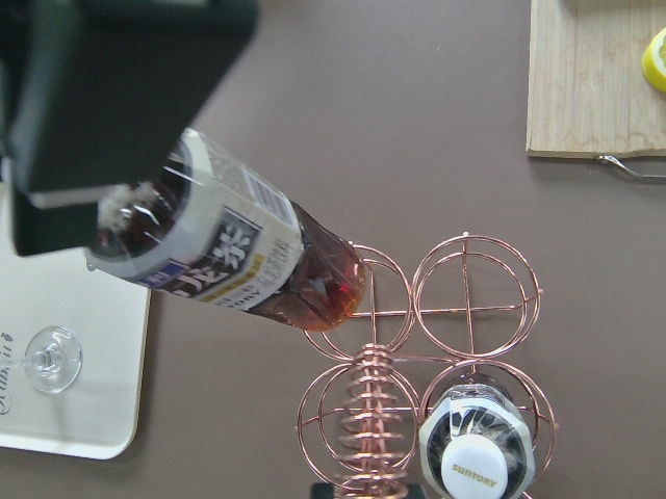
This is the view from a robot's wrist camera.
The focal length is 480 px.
Q: Can you tell me which is farther away, pixel <67, 334> or pixel <149, 133>? Format: JSON
A: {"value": "pixel <67, 334>"}
